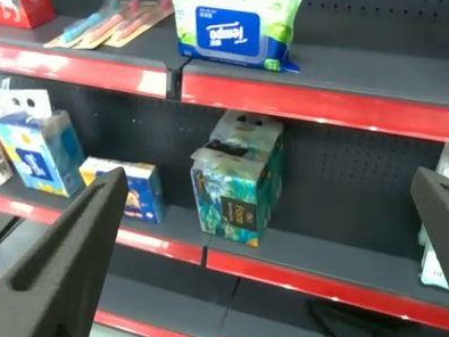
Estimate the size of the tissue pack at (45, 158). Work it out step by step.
Actual size ≈ 17.5 cm
Edge pixels: (28, 115), (60, 193)
Size in the image = sqrt((60 - 28)^2 + (193 - 115)^2) = 84 px
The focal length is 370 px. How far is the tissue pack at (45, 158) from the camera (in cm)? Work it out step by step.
Depth = focal length * actual size / size in the image = 370 * 17.5 / 84 = 77.1 cm
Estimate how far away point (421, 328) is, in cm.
98.2
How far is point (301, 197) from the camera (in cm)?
86.1
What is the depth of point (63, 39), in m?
0.562
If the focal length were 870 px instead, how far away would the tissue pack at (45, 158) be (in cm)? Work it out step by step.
Depth = focal length * actual size / size in the image = 870 * 17.5 / 84 = 181.2 cm
